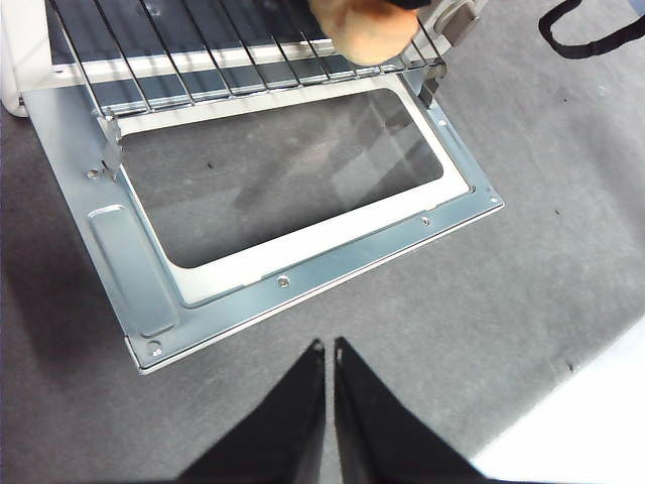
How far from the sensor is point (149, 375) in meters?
0.250

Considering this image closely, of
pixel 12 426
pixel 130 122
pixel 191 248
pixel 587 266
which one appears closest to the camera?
pixel 12 426

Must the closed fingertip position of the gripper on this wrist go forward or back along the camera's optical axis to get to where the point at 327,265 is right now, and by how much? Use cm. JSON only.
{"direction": "forward", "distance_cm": 14.4}

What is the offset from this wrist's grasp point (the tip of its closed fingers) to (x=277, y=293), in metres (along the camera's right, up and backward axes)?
(-0.029, -0.002, -0.123)

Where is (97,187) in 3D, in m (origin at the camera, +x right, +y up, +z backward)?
(-0.121, 0.029, -0.239)

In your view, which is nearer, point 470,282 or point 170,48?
point 170,48

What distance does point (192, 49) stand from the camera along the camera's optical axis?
29.6 cm

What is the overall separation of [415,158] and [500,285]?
0.133m

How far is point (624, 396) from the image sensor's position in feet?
1.311

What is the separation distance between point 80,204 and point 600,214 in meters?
0.497

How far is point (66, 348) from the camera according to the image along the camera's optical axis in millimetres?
238

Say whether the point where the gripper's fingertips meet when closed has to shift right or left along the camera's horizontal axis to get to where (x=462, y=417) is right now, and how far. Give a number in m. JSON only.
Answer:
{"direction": "right", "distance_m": 0.093}

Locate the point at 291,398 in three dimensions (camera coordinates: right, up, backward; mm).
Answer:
(-7, -30, -87)

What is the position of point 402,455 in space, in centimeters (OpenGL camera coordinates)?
(1.1, -3.2, -7.0)

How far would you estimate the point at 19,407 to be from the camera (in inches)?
8.65

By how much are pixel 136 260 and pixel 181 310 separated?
0.034 meters

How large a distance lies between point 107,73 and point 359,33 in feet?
0.493

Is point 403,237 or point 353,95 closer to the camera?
point 403,237

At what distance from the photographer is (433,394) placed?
1.053 feet

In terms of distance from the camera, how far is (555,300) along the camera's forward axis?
16.25 inches

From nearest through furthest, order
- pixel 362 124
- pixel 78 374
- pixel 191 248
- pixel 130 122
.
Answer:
pixel 78 374 → pixel 130 122 → pixel 191 248 → pixel 362 124

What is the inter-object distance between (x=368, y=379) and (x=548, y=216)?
0.425 meters

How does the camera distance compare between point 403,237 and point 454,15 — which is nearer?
point 403,237

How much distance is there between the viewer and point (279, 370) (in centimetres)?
28.2

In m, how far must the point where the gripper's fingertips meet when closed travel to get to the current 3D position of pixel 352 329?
0.186

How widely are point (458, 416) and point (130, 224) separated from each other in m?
0.248

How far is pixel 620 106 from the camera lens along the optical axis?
63.0cm
